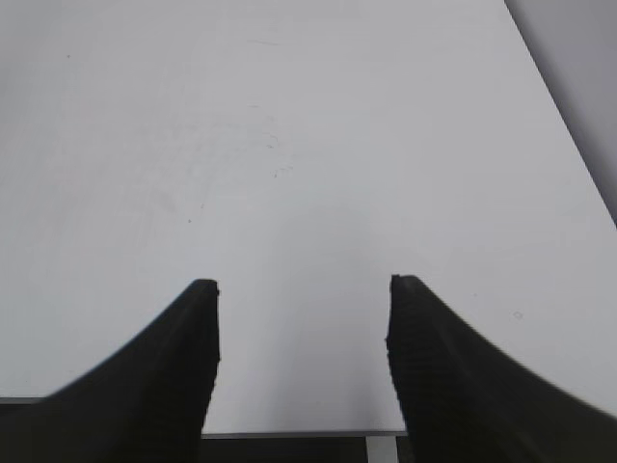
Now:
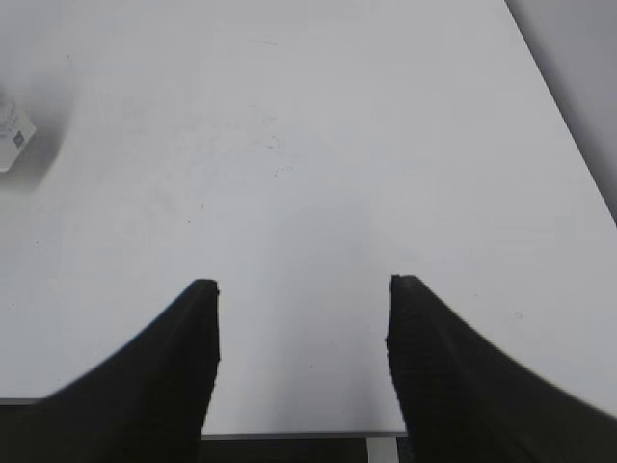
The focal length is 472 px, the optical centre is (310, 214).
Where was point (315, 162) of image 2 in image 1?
[315, 162]
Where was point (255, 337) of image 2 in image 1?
[255, 336]
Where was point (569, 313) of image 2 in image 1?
[568, 314]
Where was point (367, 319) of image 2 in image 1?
[367, 319]
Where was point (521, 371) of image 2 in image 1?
on the gripper
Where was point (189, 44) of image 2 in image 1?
[189, 45]
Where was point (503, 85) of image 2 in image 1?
[503, 86]
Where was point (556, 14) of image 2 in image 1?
[556, 16]
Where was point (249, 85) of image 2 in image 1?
[249, 85]
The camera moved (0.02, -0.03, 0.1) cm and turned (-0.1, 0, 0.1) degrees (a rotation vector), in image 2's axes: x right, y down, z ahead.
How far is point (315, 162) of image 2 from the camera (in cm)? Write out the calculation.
Same point in image 1: (315, 162)
Lens distortion: small
Without the rotation = (315, 162) rotated by (0.1, 0, -0.1) degrees = (315, 161)
Disparity in y = 161 - 162 = -1 px, too small to triangulate
Depth ≈ 47.0 cm
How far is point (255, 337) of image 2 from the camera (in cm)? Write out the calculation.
Same point in image 1: (255, 336)
Lens distortion: small
Without the rotation = (255, 336) rotated by (0.1, 0, -0.1) degrees = (255, 335)
Disparity in y = 335 - 337 = -2 px, too small to triangulate
Depth ≈ 36.1 cm
